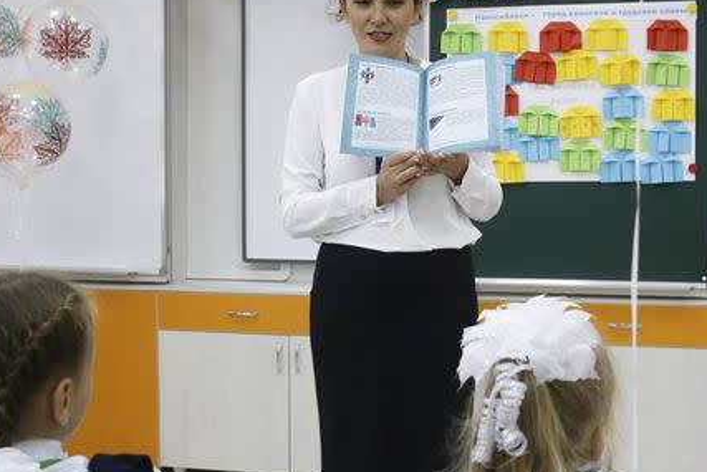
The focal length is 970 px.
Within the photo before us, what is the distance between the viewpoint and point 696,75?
3.43m

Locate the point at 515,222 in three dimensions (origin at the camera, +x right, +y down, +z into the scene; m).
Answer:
(0.62, -0.05, 3.63)

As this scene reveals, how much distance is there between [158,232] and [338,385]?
2.15m

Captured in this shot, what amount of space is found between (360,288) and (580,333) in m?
0.80

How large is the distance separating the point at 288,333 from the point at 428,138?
6.59 feet

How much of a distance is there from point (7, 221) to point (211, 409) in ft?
3.90

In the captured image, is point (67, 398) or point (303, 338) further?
point (303, 338)

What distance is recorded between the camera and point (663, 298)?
3.49 meters

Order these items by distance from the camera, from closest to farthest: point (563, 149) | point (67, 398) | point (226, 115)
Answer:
point (67, 398), point (563, 149), point (226, 115)

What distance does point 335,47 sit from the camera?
13.3ft

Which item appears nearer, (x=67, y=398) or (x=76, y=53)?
(x=67, y=398)

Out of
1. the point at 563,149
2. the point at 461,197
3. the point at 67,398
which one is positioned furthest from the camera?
the point at 563,149

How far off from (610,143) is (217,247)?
176 centimetres

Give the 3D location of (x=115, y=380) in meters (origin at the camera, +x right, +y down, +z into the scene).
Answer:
(-0.97, 0.59, 4.03)

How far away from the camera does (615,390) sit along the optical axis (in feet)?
4.20

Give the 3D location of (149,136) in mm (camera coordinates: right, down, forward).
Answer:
(-819, -402, 3994)

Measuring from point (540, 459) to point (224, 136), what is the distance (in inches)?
127

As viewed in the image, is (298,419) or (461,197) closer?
(461,197)

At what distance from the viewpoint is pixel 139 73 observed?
3.98 metres

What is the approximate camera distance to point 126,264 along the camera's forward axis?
13.4ft

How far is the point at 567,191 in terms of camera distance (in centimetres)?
357

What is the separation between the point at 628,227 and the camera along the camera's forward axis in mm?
3516

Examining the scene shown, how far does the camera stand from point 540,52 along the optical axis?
3568mm
